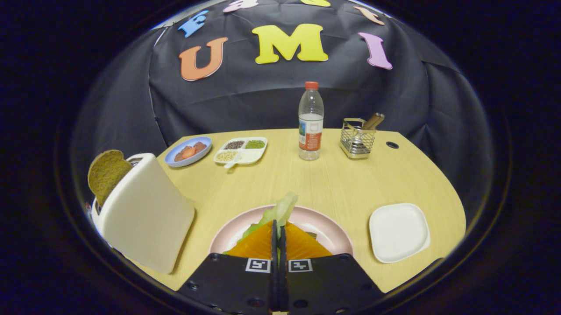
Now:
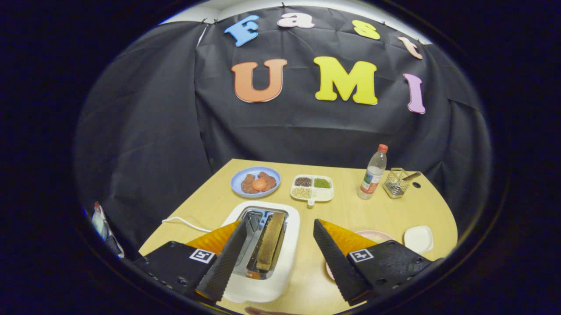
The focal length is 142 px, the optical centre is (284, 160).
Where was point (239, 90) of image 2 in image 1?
[184, 72]
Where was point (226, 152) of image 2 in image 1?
[180, 132]
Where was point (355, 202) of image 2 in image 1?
[292, 164]
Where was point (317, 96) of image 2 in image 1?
[257, 61]
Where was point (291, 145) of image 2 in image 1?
[235, 114]
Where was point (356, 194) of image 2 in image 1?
[297, 154]
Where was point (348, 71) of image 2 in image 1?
[289, 34]
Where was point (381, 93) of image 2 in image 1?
[331, 50]
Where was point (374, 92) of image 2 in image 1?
[323, 49]
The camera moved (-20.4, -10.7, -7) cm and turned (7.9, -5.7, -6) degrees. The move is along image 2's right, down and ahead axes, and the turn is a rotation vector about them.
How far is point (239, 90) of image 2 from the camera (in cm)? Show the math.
In image 1: (184, 72)
Lens distortion: too large to triangulate
Depth by eye ~ 69.1 cm
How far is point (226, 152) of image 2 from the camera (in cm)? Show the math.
In image 1: (180, 132)
Lens distortion: too large to triangulate
Depth by eye ~ 86.2 cm
